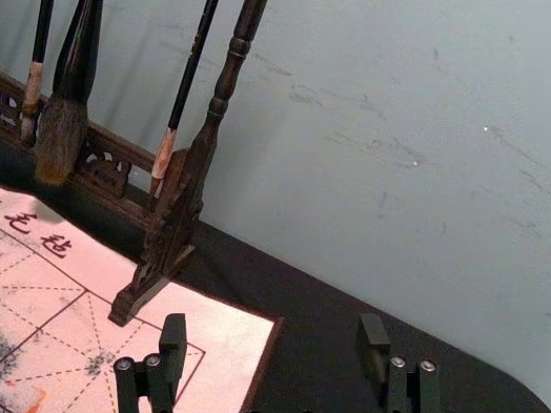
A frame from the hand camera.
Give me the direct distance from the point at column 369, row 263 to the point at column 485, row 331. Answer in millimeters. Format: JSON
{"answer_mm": 128}
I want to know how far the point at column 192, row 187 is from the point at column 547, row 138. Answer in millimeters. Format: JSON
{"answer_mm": 290}
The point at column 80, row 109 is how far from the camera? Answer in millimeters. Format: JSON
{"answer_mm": 280}
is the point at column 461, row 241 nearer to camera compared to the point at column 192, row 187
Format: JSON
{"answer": false}
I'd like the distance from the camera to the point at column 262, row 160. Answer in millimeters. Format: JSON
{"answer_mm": 411}
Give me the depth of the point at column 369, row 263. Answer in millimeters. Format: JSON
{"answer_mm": 417}
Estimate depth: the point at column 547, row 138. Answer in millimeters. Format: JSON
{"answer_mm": 347}
